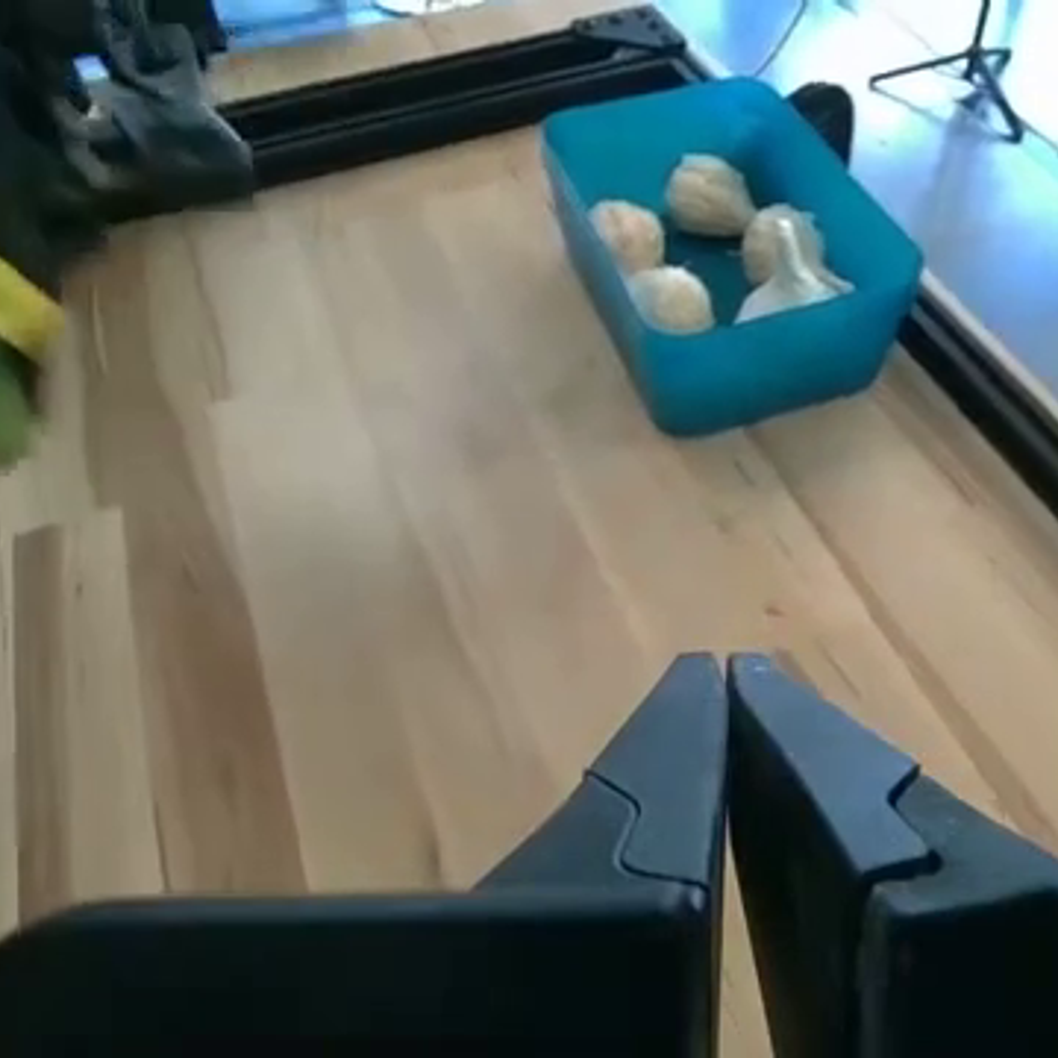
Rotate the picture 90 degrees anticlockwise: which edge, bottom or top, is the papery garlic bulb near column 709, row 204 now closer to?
top
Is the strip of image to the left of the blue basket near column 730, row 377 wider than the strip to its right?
yes
